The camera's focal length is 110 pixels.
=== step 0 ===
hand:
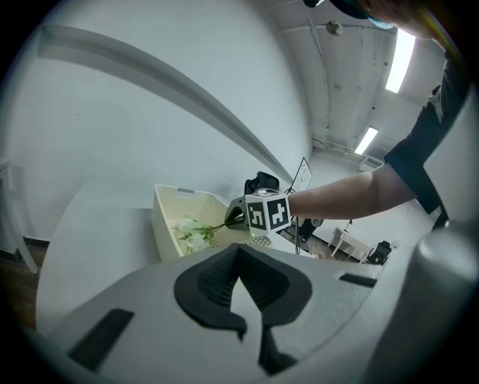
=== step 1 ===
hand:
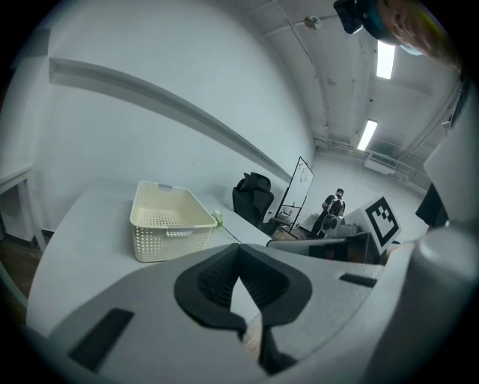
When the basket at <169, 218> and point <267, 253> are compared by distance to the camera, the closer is point <267, 253>.
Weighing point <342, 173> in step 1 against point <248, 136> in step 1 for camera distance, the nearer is point <248, 136> in step 1.
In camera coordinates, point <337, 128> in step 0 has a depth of 2.296 meters.
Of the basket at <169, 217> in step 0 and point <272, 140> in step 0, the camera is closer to the basket at <169, 217> in step 0.
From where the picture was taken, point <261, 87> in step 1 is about 1.163 meters away.
